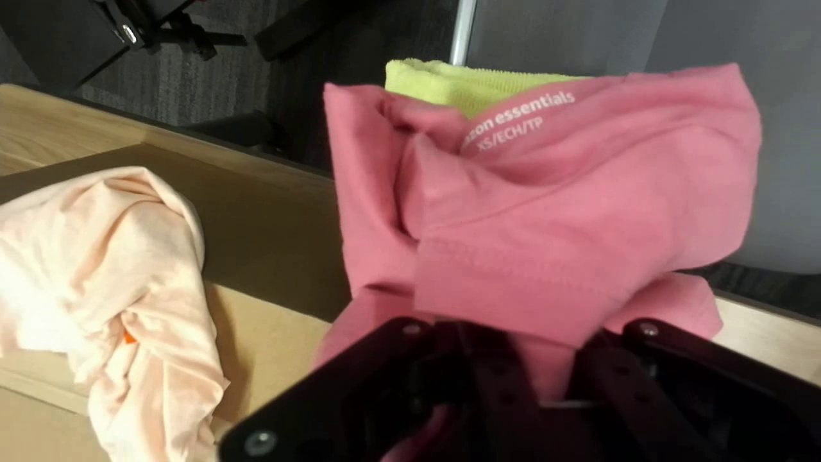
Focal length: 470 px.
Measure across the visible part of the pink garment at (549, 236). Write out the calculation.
Physical span ≈ 12.2 cm
Opposite edges: (343, 247), (745, 227)
Span in pixels = √((745 − 343)² + (247 − 227)²) = 402 px
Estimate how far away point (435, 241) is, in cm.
12.6
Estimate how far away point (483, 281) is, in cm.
12.4
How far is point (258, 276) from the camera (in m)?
0.432
